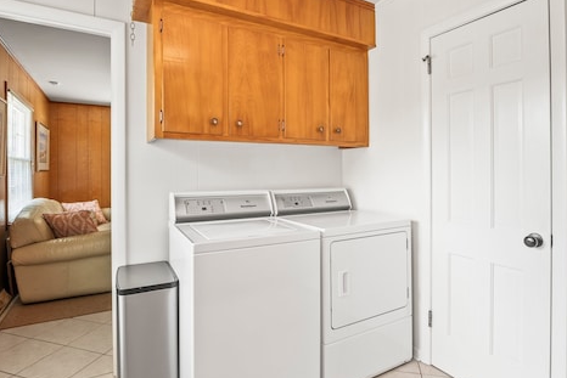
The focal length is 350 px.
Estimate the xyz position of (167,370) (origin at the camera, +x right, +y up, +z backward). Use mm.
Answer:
(-573, -890, -1804)

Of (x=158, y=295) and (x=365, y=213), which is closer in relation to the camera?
(x=158, y=295)

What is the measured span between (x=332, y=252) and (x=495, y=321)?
919 millimetres

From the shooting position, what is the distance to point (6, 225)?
3.69m

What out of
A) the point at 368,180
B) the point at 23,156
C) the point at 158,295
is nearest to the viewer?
the point at 158,295

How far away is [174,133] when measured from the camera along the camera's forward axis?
193 centimetres

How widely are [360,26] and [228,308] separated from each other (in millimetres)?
2055

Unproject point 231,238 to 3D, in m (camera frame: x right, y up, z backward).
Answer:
(-0.23, -0.22, -1.62)

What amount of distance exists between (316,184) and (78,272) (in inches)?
96.4

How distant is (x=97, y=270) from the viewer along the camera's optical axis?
11.5 ft

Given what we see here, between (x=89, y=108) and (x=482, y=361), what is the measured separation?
6748 mm

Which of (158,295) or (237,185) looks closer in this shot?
(158,295)

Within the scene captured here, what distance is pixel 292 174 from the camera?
8.72 ft

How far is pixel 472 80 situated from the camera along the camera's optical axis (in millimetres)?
1878

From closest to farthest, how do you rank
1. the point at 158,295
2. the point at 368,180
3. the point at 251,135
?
the point at 158,295 → the point at 251,135 → the point at 368,180

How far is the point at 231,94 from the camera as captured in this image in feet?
6.81

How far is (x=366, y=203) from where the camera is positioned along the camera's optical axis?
2.65m

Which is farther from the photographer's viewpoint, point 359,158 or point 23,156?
point 23,156

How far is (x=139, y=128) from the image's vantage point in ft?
6.92

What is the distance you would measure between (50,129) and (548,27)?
22.4ft

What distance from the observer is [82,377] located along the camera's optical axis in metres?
2.17

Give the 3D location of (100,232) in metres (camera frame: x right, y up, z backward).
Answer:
(-1.82, -0.43, -3.55)

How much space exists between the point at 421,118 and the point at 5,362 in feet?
10.1
